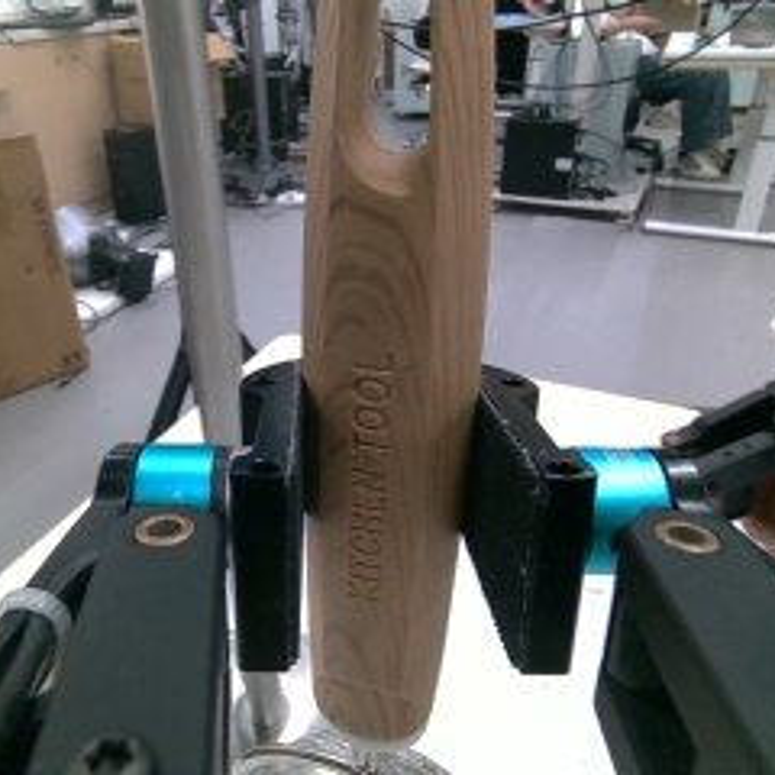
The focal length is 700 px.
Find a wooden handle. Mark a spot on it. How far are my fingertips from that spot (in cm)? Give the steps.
Where the fingertips would meet: pixel (373, 433), depth ≈ 11.4 cm
Wooden handle: pixel (395, 227), depth ≈ 8.3 cm
Forward = object depth - fingertip depth = 8.3 - 11.4 = -3.1 cm
Right of the fingertips ≈ 0.0 cm
Down from the fingertips ≈ -2.6 cm
Total distance = √(forward² + right² + down²) = √((-3.1)² + 0.0² + (-2.6)²) = 4.0 cm
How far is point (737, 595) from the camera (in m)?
0.061
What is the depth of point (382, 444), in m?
0.092
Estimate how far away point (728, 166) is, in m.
3.568
